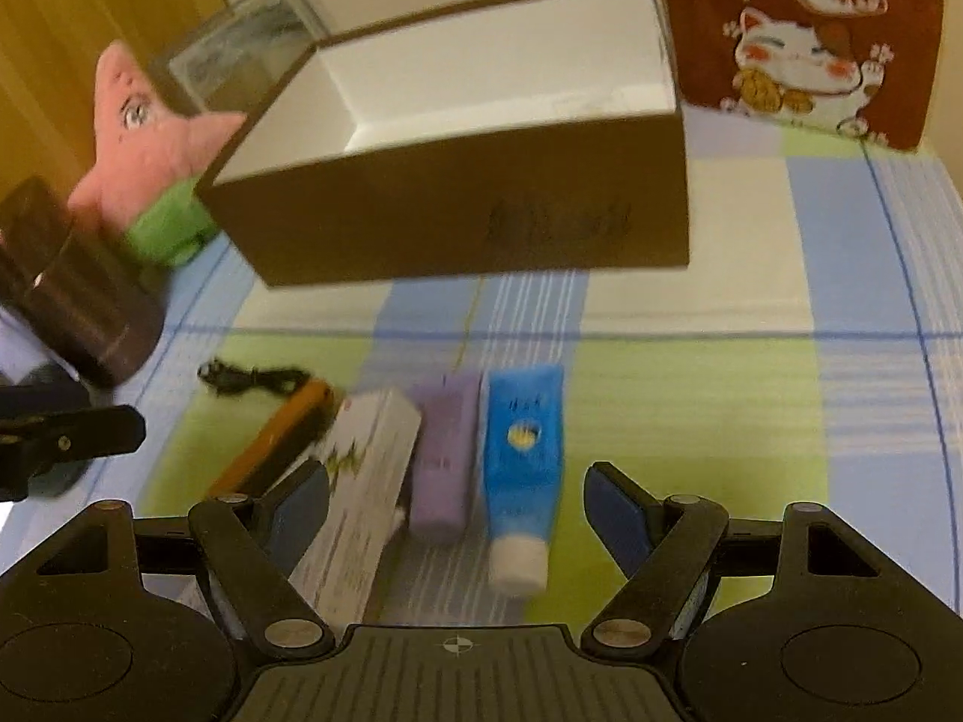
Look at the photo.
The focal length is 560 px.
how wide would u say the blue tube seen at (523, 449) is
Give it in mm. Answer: 40 millimetres
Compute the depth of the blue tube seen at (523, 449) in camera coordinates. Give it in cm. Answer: 29 centimetres
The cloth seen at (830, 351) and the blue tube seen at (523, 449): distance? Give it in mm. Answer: 191 millimetres
